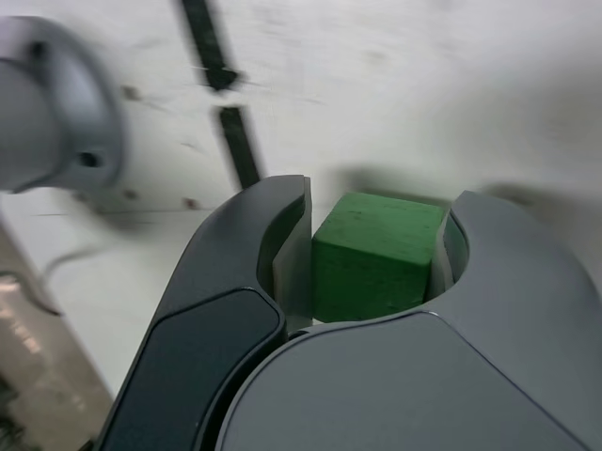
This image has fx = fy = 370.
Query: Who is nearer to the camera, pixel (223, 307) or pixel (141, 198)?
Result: pixel (223, 307)
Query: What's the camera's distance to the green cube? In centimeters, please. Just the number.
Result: 11.2
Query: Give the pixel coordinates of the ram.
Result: not in frame
